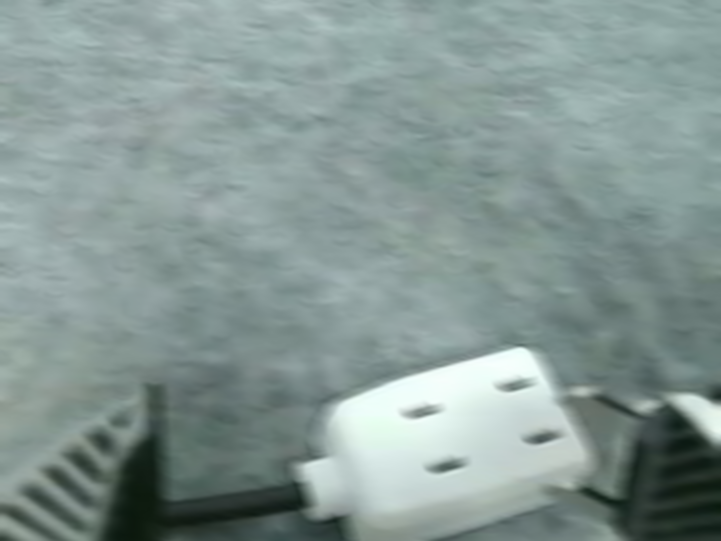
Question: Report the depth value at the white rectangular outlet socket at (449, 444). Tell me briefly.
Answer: Depth: 16.0 cm.

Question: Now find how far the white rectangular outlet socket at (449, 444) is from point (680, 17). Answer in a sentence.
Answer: I'd say 13.9 cm.

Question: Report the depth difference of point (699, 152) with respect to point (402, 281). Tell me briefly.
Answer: About 3.3 cm further away.

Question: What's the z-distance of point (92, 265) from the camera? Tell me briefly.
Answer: About 17.8 cm.

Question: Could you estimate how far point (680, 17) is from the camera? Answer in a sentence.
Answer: Its depth is about 24.3 cm.

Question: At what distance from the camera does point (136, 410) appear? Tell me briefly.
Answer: Around 11.6 cm.

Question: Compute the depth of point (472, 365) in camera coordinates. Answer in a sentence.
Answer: It's roughly 16.8 cm from the lens.

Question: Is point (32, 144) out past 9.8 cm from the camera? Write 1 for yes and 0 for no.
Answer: 1

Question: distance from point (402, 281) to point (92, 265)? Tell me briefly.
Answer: 6.2 cm

